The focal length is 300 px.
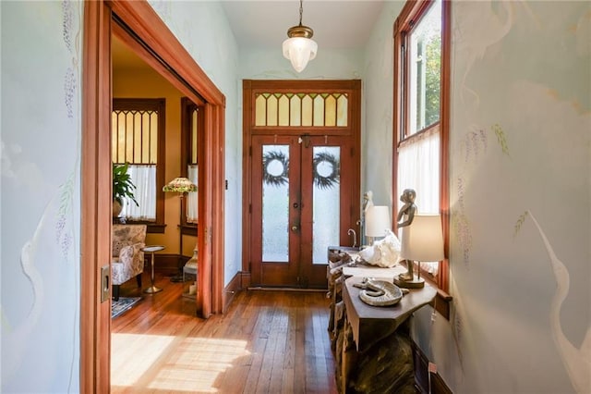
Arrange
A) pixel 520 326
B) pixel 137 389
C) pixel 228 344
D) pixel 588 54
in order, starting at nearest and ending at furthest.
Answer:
pixel 588 54 → pixel 520 326 → pixel 137 389 → pixel 228 344

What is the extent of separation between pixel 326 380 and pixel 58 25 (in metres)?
2.49

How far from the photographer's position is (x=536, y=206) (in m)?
1.11

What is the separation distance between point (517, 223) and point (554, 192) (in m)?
0.21

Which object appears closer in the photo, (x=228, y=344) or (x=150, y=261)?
(x=228, y=344)

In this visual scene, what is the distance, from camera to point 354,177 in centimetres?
426

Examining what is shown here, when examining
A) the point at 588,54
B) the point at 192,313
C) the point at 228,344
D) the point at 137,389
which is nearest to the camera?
the point at 588,54

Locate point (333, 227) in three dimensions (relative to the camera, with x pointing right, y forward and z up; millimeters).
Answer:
(545, 4301, -427)

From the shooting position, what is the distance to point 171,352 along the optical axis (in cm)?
258

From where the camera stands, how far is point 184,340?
9.12 ft

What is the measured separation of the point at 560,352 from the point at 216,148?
3047 millimetres

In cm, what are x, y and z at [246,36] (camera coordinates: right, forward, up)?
(-64, 394, 209)

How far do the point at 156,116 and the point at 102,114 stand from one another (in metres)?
4.21

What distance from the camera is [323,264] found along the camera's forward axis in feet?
14.2

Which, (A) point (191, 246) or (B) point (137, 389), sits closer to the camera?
(B) point (137, 389)

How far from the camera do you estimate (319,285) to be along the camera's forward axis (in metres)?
4.30

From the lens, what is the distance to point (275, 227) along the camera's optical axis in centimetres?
433

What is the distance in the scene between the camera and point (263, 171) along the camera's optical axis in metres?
4.30

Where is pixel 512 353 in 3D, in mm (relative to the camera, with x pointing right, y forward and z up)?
(877, 1225, -634)

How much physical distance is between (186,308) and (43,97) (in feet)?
10.1

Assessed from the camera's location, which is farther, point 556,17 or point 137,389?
point 137,389

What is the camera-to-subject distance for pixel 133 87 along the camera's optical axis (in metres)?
5.08

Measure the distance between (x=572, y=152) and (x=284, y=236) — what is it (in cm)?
358
